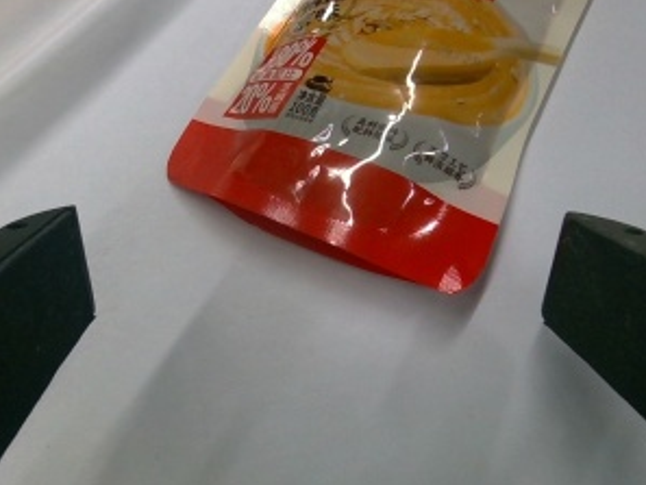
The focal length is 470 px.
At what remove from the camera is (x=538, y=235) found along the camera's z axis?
122 mm

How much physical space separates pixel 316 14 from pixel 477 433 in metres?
0.120

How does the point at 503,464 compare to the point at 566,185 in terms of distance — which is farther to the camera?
the point at 566,185

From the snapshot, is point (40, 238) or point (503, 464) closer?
point (40, 238)

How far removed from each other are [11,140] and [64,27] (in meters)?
0.052

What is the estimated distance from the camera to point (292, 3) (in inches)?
6.38

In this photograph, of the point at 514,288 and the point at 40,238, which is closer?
the point at 40,238

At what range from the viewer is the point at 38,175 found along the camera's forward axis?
144 millimetres

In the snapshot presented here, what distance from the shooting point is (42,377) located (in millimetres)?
73

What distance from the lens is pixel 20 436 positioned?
4.38 inches

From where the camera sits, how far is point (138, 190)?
0.138 meters

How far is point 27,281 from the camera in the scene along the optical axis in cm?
6.9

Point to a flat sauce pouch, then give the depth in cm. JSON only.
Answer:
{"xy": [379, 116], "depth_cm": 11.8}

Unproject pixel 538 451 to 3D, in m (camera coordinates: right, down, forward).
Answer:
(0.045, 0.043, 0.102)

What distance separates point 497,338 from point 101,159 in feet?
0.408

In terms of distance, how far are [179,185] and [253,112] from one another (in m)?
0.031

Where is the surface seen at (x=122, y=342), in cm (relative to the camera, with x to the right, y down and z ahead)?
(-5.2, 2.6, 11.9)

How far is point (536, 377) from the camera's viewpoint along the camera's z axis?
0.108m
